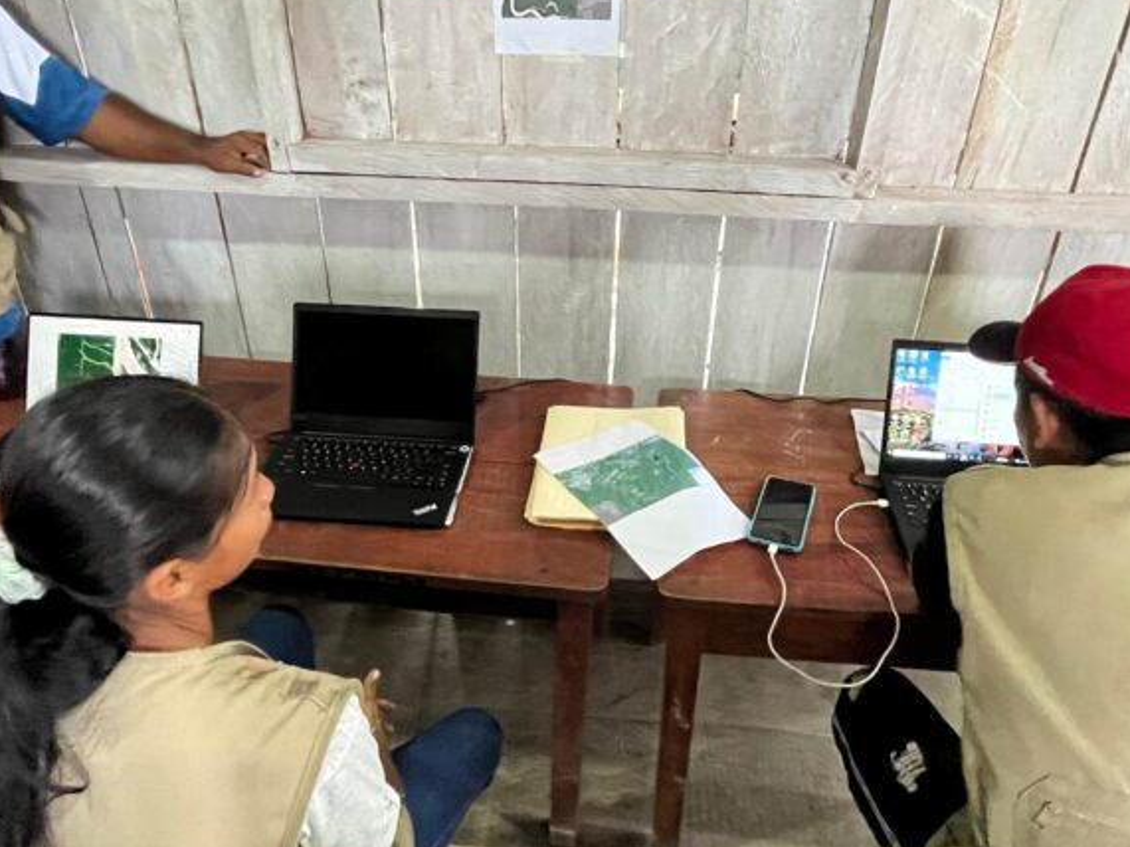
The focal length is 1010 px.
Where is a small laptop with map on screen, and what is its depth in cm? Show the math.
Position in the image: (941, 428)
Edges: (901, 547), (968, 351)
Size in pixels = sqrt((968 - 901)^2 + (547 - 351)^2) = 207 px
True size: about 29.3 cm
Distance from the camera = focal length * true size / size in pixels = 1010 * 29.3 / 207 = 143.0 cm
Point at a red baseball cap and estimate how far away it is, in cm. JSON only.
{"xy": [1123, 347], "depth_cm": 97.3}
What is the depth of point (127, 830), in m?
0.84
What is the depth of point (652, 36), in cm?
145.3
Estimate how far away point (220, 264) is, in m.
1.74
